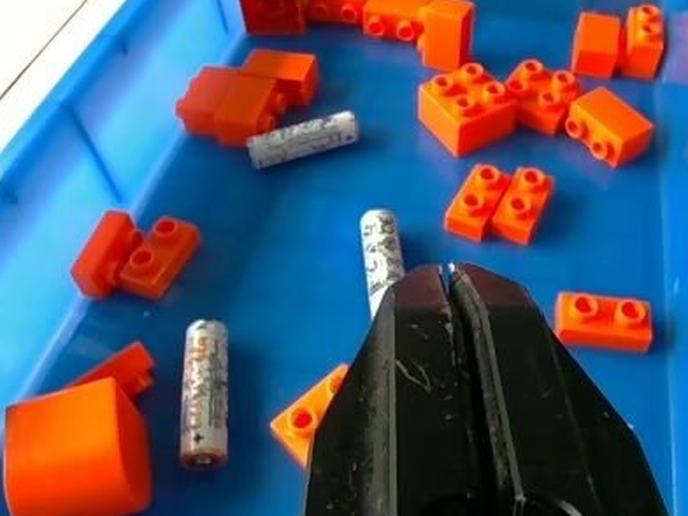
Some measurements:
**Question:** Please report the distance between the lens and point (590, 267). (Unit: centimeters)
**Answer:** 24.0cm

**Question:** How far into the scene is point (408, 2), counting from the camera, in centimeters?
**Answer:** 32.7cm

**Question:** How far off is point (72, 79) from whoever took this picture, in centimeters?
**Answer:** 24.3cm

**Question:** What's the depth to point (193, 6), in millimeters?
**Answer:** 304mm

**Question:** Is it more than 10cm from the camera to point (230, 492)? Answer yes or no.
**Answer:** yes

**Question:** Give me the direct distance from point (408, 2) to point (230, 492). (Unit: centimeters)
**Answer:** 23.5cm

